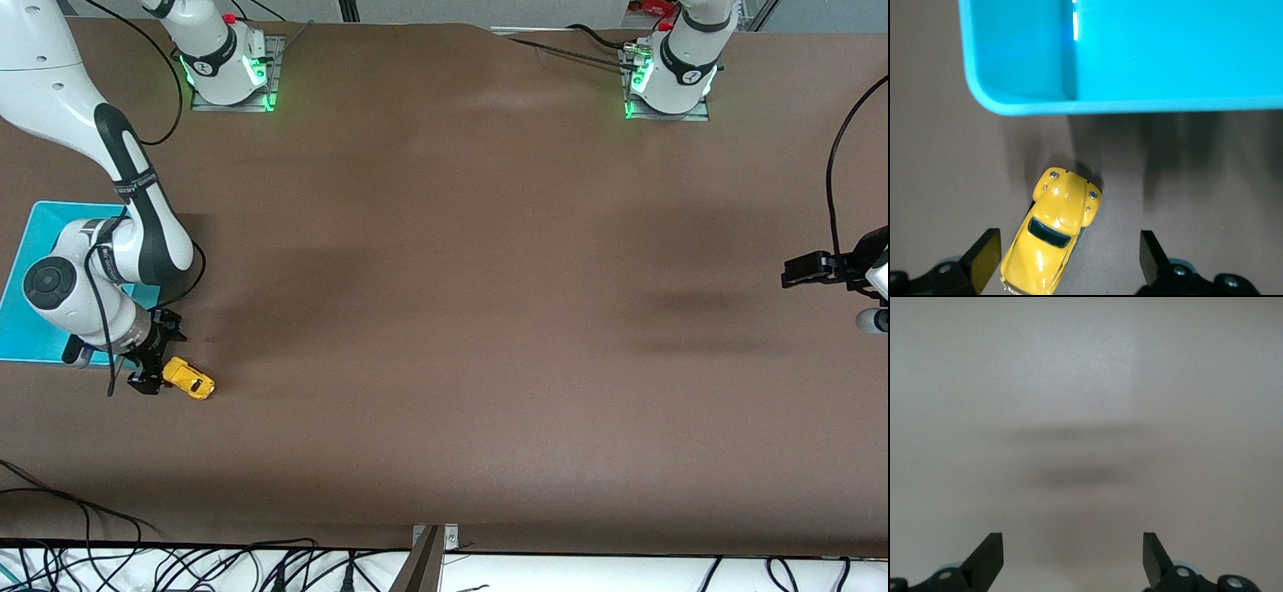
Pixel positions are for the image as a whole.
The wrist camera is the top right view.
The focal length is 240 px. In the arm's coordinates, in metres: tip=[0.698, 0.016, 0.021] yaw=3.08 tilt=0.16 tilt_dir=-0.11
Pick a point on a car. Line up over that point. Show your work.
Car: pixel (1052, 238)
Spot straight below the gripper: (1072, 235)
Gap right in the picture: about -0.013 m
Gap up in the picture: about -0.001 m
Picture right, in the arm's axes = (cos(yaw), sin(yaw)) = (cos(3.08), sin(3.08)) = (-0.998, 0.062)
Picture up, in the arm's axes = (-sin(yaw), cos(yaw)) = (-0.062, -0.998)
Move = gap right * picture right + gap up * picture up = -0.013 * (-0.998, 0.062) + (-0.001) * (-0.062, -0.998) = (0.013, 0.000) m
Goal = tip + move = (0.698, 0.016) + (0.013, 0.000) = (0.711, 0.016) m
Distance to move = sqrt(0.013^2 + 0.000^2) = 0.013 m
Lined up before moving (within 0.02 m)? 0.013 < 0.02, so yes
